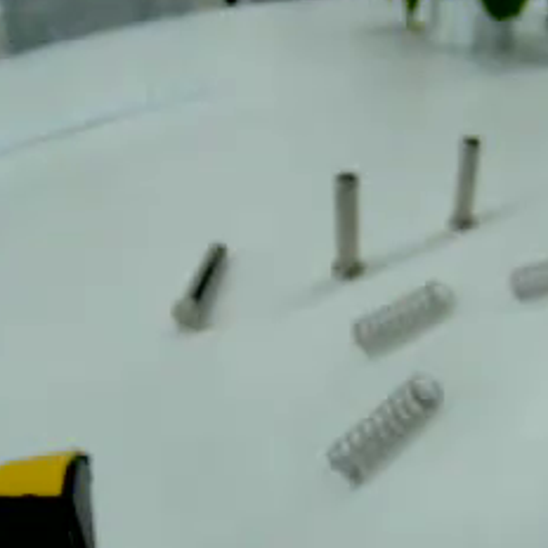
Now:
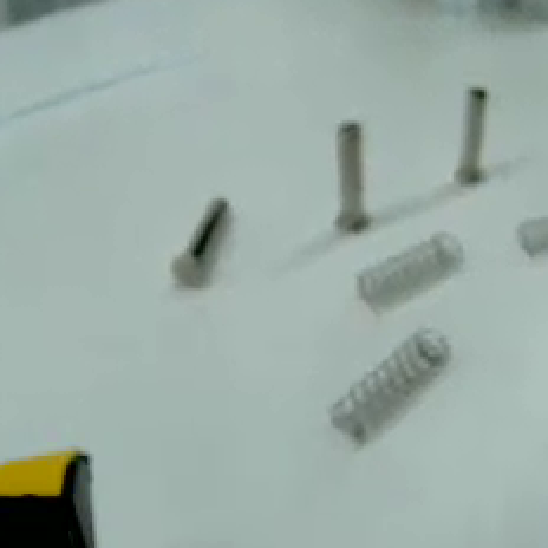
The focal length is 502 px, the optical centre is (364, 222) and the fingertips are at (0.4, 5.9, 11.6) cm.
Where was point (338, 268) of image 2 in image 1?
[335, 313]
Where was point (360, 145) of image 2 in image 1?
[356, 193]
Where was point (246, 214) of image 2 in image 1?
[243, 257]
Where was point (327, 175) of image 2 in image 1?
[323, 222]
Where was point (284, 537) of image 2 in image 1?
out of view
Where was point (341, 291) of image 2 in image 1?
[337, 337]
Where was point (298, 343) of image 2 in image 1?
[295, 387]
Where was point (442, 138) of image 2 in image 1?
[436, 183]
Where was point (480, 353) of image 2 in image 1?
[473, 395]
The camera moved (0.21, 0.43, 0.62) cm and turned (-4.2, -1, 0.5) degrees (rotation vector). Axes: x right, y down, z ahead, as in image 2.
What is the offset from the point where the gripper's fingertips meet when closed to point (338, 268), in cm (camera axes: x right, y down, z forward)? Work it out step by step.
Same point in image 1: (335, 313)
Lens distortion: small
With the camera's turn undone = (335, 313) rotated by (4.2, 1, -0.5) degrees = (345, 276)
Shift in y = 276 - 268 = 8 px, too small to triangulate
Depth ~ 24.4 cm
Right of the camera = (x - centre x) * depth / focal length = (338 - 364) * 24.4 / 502 = -1.3 cm
Down from the camera = (y - centre y) * depth / focal length = (268 - 222) * 24.4 / 502 = 2.2 cm
From the fingertips = (right, down, depth) - fingertips = (-1.3, 2.2, 24.4) - (0.4, 5.9, 11.6) = (-1.7, -3.7, 12.8) cm
Between the fingers? no
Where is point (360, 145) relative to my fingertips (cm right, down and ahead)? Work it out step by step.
Same point in image 1: (356, 193)
Lens distortion: small
With the camera's turn undone = (356, 193) rotated by (4.2, 1, -0.5) degrees = (364, 156)
Shift in y = 156 - 145 = 11 px
Pixels from centre = 156 - 222 = -66 px
Depth = (focal length * move down - pixels from centre * move ahead) / shift = (502 * 0.43 - (-66) * 0.62) / 11 = (215.86 - (-40.92)) / 11 = 256.78 / 11 = 23.3 cm
Right of the camera = (x - centre x) * depth / focal length = (360 - 364) * 23.3 / 502 = -0.2 cm
Down from the camera = (y - centre y) * depth / focal length = (145 - 222) * 23.3 / 502 = -3.6 cm
From the fingertips = (right, down, depth) - fingertips = (-0.2, -3.6, 23.3) - (0.4, 5.9, 11.6) = (-0.6, -9.5, 11.7) cm
Between the fingers? no
